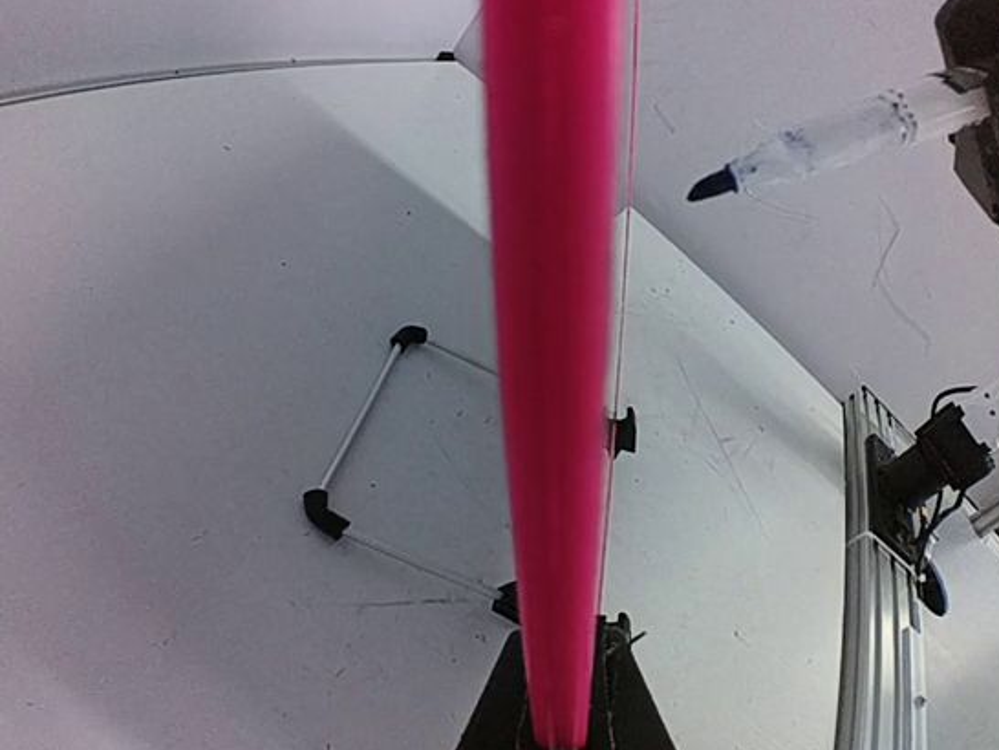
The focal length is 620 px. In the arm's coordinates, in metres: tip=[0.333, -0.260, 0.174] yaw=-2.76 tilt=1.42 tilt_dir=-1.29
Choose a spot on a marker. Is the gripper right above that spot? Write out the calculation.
Marker: pixel (941, 103)
Spot straight below the gripper: below the image
Error right in the image ≈ 0.003 m
Error up in the image ≈ 0.038 m
Image right, in the arm's axes = (cos(yaw), sin(yaw)) = (cos(-2.76), sin(-2.76)) = (-0.928, -0.372)
Image up, in the arm's axes = (-sin(yaw), cos(yaw)) = (0.372, -0.928)
Move = error right * image right + error up * image up = 0.003 * (-0.928, -0.372) + 0.038 * (0.372, -0.928) = (0.011, -0.036) m
New position = tip + move = (0.333, -0.260) + (0.011, -0.036) = (0.344, -0.296) m
Length of the move = sqrt(0.011^2 + (-0.036)^2) = 0.038 m
Lined up (within 0.02 m)? 0.038 >= 0.02, so no
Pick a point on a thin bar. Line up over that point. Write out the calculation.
Thin bar: pixel (396, 350)
Spot straight below the gripper: below the image
Error right in the image ≈ -0.018 m
Error up in the image ≈ 0.256 m
Image right, in the arm's axes = (cos(yaw), sin(yaw)) = (cos(-2.76), sin(-2.76)) = (-0.928, -0.372)
Image up, in the arm's axes = (-sin(yaw), cos(yaw)) = (0.372, -0.928)
Move = error right * image right + error up * image up = -0.018 * (-0.928, -0.372) + 0.256 * (0.372, -0.928) = (0.112, -0.231) m
New position = tip + move = (0.333, -0.260) + (0.112, -0.231) = (0.445, -0.491) m
Length of the move = sqrt(0.112^2 + (-0.231)^2) = 0.257 m
Lined up before the move (within 0.02 m)? 0.257 >= 0.02, so no
